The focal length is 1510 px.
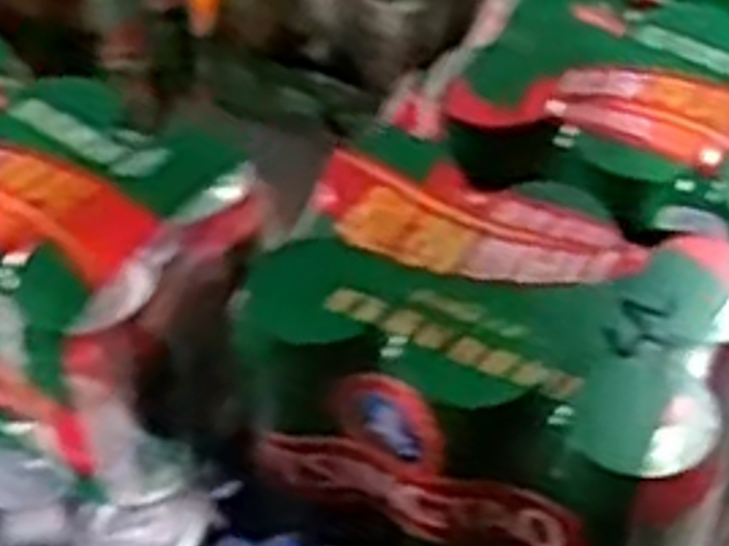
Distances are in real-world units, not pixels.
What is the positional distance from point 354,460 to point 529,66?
19.5 cm

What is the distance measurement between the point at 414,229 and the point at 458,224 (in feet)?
0.057

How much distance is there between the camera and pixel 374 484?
59.6cm

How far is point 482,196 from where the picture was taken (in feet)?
1.988

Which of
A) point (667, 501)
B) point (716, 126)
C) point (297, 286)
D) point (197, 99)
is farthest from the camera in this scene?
point (197, 99)

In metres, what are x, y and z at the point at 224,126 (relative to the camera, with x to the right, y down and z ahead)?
(-0.125, -0.132, 1.403)

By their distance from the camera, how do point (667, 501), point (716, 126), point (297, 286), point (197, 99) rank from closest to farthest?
point (667, 501)
point (297, 286)
point (716, 126)
point (197, 99)

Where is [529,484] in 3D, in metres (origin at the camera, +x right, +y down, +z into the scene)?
(0.060, 0.077, 0.547)

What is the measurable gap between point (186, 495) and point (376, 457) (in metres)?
0.135

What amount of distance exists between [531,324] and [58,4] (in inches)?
33.52

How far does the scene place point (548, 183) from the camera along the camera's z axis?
1.999 feet

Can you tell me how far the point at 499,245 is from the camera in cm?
58.9

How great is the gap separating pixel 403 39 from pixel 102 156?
65.0cm

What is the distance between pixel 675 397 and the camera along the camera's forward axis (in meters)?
0.539

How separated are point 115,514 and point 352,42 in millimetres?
699

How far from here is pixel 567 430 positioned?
1.753 ft

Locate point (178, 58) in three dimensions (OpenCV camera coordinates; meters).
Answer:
(-0.164, -0.190, 1.386)

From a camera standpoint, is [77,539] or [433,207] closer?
[433,207]

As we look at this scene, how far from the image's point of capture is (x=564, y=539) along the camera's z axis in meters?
0.553

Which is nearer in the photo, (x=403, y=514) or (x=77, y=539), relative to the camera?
(x=403, y=514)

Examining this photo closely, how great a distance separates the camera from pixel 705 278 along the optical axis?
1.890ft

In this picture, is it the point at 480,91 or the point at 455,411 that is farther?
the point at 480,91

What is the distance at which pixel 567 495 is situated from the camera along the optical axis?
53.7 cm
